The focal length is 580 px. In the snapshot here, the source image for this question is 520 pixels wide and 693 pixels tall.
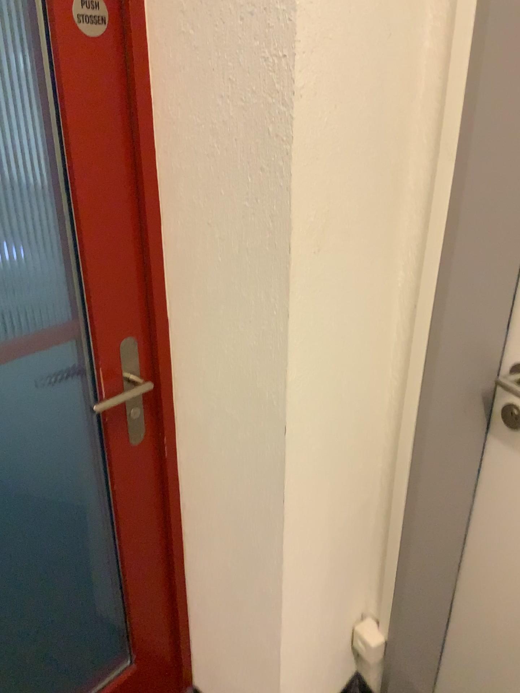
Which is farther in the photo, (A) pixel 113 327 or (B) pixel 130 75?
(A) pixel 113 327

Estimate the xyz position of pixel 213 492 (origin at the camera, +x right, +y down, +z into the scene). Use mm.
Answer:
(-90, 309, 1164)

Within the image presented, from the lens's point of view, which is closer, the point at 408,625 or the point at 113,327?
the point at 113,327

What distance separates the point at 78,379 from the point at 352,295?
55 cm

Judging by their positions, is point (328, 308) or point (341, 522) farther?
point (341, 522)

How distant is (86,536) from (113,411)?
3.87 ft

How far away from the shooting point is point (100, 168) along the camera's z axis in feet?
3.04

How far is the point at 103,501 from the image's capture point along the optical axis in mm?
1313

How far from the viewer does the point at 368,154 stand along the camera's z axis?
90 cm

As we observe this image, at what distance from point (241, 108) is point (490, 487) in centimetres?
90

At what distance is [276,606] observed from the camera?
3.72ft

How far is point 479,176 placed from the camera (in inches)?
35.7

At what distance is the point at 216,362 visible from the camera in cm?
102

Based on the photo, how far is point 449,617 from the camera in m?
1.37

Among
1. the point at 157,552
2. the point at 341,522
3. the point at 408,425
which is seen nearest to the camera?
the point at 408,425

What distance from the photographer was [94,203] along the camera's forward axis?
0.94 meters

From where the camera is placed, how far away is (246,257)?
89cm

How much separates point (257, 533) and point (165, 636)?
550 mm

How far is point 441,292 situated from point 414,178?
0.69 feet

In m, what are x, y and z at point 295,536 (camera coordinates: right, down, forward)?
(0.07, 0.37, 1.09)

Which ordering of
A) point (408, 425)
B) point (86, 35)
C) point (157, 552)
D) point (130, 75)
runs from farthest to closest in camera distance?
point (157, 552)
point (408, 425)
point (130, 75)
point (86, 35)

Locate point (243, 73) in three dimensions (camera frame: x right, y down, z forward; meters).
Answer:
(-0.02, -0.36, 0.78)

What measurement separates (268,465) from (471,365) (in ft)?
1.38
